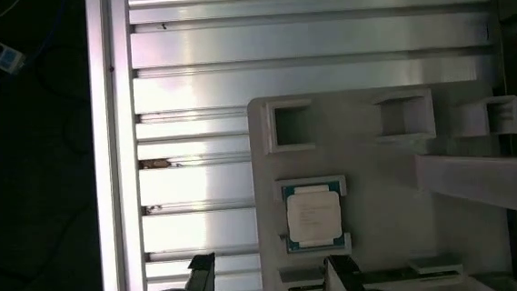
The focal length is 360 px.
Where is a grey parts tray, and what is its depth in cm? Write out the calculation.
Pixel: (357, 138)
Edges: (258, 222), (481, 203)
Span in pixels = √((481 - 258)² + (222 - 203)²) = 224 px
Actual span ≈ 19.5 cm
Depth = focal length × actual span / span in pixels = 360 × 19.5 / 224 = 31.3 cm
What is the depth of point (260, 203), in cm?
30.3
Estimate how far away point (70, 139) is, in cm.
111.1
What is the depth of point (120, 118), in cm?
31.0
